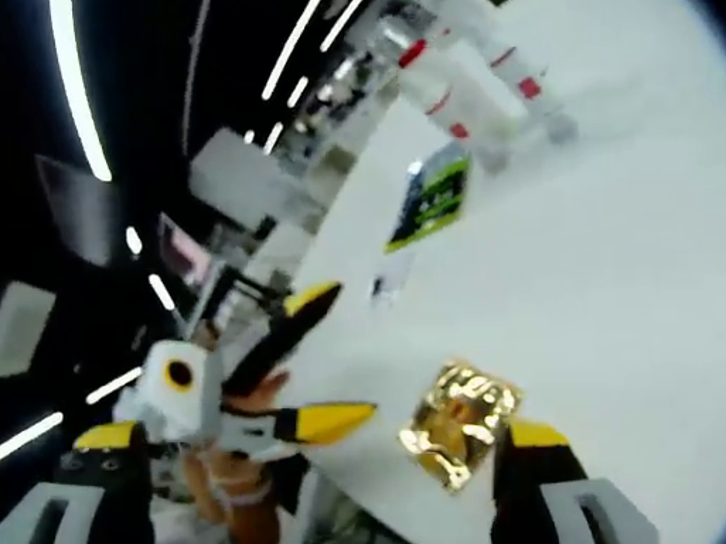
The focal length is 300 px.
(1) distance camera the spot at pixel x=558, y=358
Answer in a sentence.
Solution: The camera sees the spot at pixel x=558, y=358 at a depth of 6.0 in.
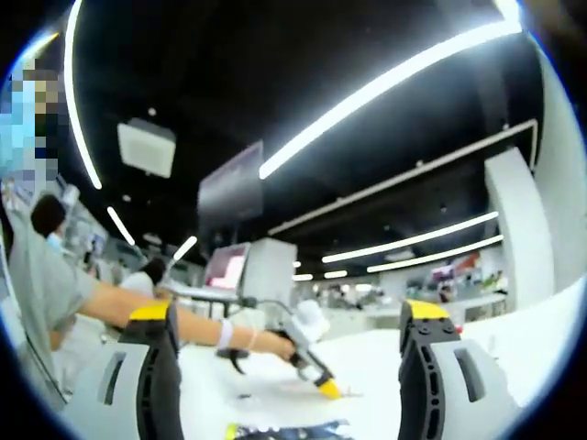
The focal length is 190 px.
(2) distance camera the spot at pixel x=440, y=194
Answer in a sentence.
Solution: The camera sees the spot at pixel x=440, y=194 at a depth of 112.4 in.
